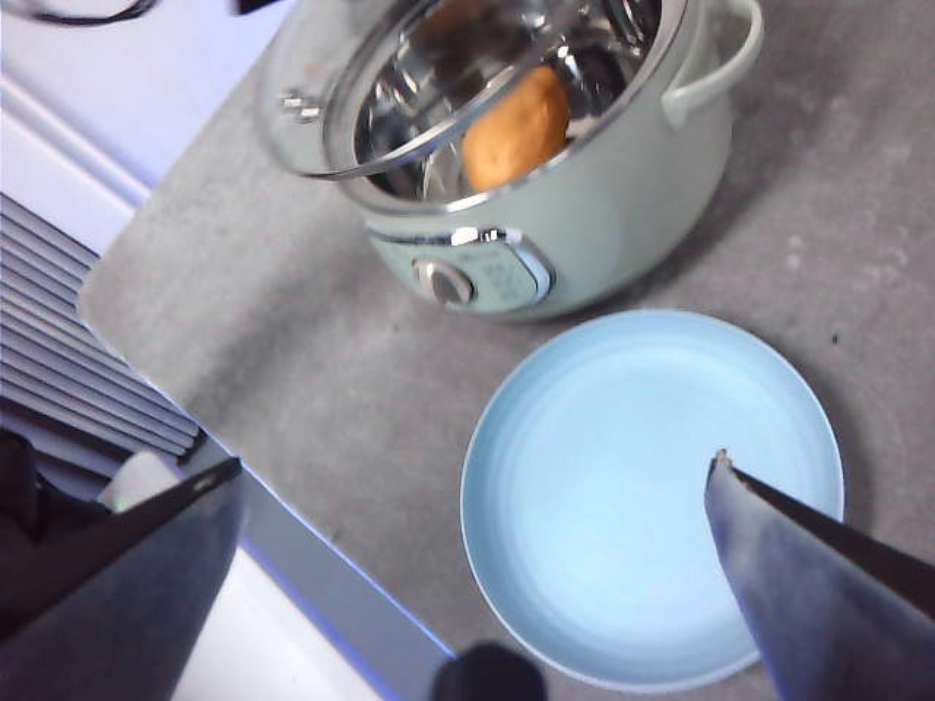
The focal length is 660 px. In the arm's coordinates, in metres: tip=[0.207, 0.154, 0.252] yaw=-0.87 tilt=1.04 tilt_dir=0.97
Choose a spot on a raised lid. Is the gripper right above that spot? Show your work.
Raised lid: at (439, 88)
Where the gripper would land: (678, 665)
Offset right in the image ≈ -0.081 m
Offset up in the image ≈ 0.342 m
Image right, in the arm's axes = (cos(yaw), sin(yaw)) = (cos(-0.87), sin(-0.87)) = (0.645, -0.764)
Image up, in the arm's axes = (-sin(yaw), cos(yaw)) = (0.764, 0.645)
Move = offset right · image right + offset up · image up = -0.081 · (0.645, -0.764) + 0.342 · (0.764, 0.645) = (0.209, 0.282) m
Goal = tip + move = (0.207, 0.154) + (0.209, 0.282) = (0.416, 0.436) m
Length of the move = √(0.209² + 0.282²) = 0.351 m
Lined up (within 0.02 m)? 0.351 ≥ 0.02, so no
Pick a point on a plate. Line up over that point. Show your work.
Plate: at (652, 495)
Where the gripper would land: (678, 665)
Offset right in the image ≈ 0.000 m
Offset up in the image ≈ 0.085 m
Image right, in the arm's axes = (cos(yaw), sin(yaw)) = (cos(-0.87), sin(-0.87)) = (0.645, -0.764)
Image up, in the arm's axes = (-sin(yaw), cos(yaw)) = (0.764, 0.645)
Move = offset right · image right + offset up · image up = 0.000 · (0.645, -0.764) + 0.085 · (0.764, 0.645) = (0.065, 0.055) m
Goal = tip + move = (0.207, 0.154) + (0.065, 0.055) = (0.272, 0.209) m
Length of the move = √(0.065² + 0.055²) = 0.085 m
Already lined up (within 0.02 m)? 0.085 ≥ 0.02, so no
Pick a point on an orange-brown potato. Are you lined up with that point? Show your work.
Orange-brown potato: at (513, 130)
Where the gripper would land: (678, 665)
Offset right in the image ≈ -0.032 m
Offset up in the image ≈ 0.283 m
Image right, in the arm's axes = (cos(yaw), sin(yaw)) = (cos(-0.87), sin(-0.87)) = (0.645, -0.764)
Image up, in the arm's axes = (-sin(yaw), cos(yaw)) = (0.764, 0.645)
Move = offset right · image right + offset up · image up = -0.032 · (0.645, -0.764) + 0.283 · (0.764, 0.645) = (0.196, 0.207) m
Goal = tip + move = (0.207, 0.154) + (0.196, 0.207) = (0.403, 0.361) m
Length of the move = √(0.196² + 0.207²) = 0.285 m
Lined up (within 0.02 m)? 0.285 ≥ 0.02, so no
